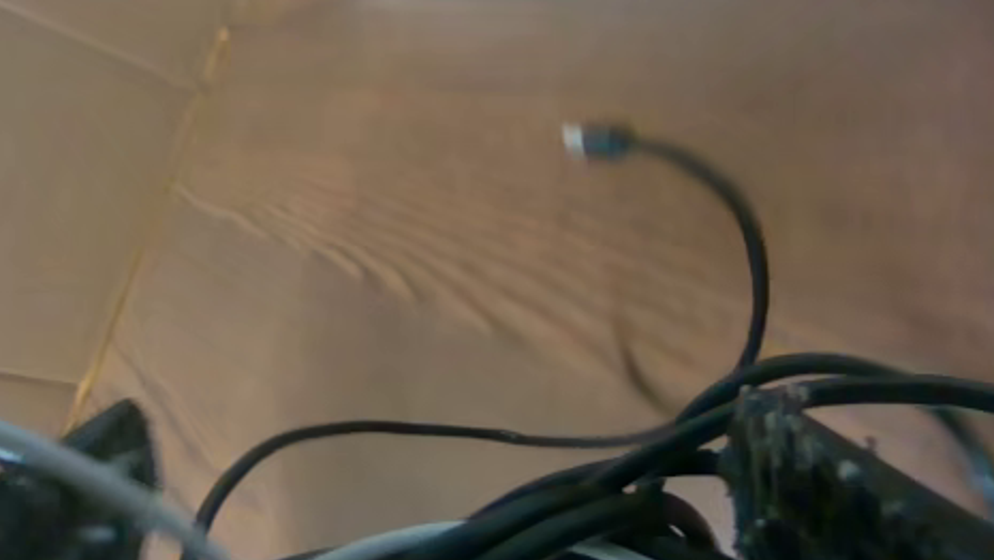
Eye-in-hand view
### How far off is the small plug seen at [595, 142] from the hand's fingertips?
30.5 centimeters

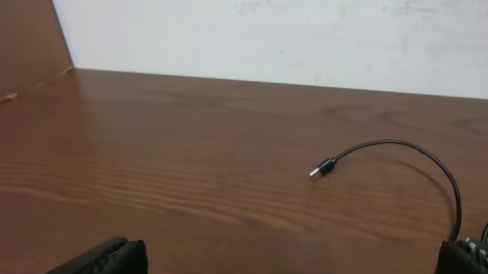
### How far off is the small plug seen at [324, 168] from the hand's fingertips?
30.1 centimeters

